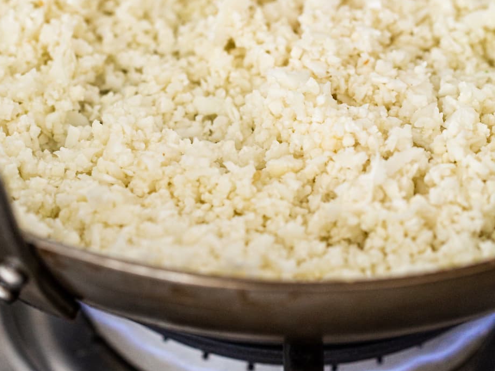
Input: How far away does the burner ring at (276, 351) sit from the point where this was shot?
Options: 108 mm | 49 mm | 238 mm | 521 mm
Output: 521 mm
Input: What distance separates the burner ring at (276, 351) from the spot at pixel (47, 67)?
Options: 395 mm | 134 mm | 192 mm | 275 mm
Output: 134 mm
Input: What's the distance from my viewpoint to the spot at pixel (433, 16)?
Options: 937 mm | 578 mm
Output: 578 mm
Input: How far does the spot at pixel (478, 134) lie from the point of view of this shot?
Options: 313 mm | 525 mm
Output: 525 mm
